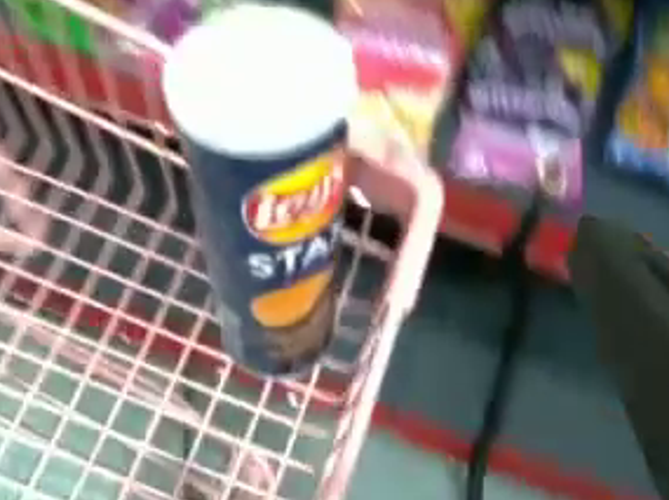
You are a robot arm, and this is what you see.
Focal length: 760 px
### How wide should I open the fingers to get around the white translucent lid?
7.2 cm

